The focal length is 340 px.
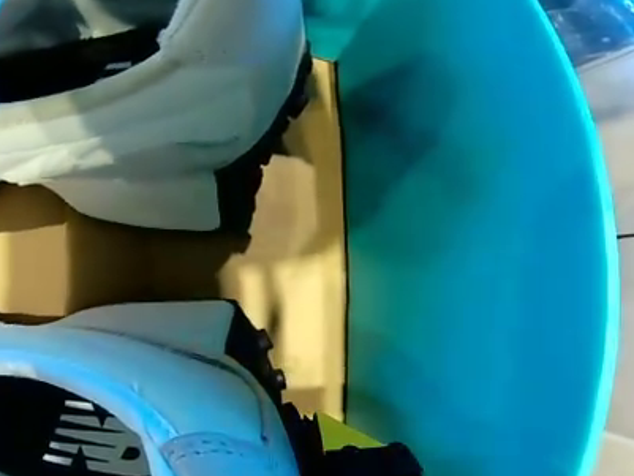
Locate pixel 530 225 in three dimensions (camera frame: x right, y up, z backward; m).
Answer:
(0.056, 0.005, -0.076)

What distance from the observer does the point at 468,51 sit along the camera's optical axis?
0.305ft

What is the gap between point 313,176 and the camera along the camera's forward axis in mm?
180

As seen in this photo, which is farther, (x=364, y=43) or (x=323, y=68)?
(x=323, y=68)

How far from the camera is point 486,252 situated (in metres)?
0.09

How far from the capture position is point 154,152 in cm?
8.9

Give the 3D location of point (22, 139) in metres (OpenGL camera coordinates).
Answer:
(-0.076, 0.030, -0.060)

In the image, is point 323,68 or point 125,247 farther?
point 323,68

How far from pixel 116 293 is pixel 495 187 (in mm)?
160

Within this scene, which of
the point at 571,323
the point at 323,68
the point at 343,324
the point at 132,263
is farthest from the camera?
the point at 323,68

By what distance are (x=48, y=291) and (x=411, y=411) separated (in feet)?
0.58

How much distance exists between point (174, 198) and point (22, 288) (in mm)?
98

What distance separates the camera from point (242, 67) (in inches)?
2.86

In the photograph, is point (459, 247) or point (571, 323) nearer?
point (571, 323)

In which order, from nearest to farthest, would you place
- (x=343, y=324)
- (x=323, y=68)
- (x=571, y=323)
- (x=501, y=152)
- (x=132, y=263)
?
(x=571, y=323)
(x=501, y=152)
(x=132, y=263)
(x=343, y=324)
(x=323, y=68)

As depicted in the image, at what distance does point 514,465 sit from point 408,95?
0.14m

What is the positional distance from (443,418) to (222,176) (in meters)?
0.12

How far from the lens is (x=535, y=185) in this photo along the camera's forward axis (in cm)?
7.4

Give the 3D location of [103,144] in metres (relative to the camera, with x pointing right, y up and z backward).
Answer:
(-0.058, 0.028, -0.077)

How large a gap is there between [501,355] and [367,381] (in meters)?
0.08

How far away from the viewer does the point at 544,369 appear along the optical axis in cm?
6.6

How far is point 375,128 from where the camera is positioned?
15.4cm

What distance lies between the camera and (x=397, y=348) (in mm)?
130
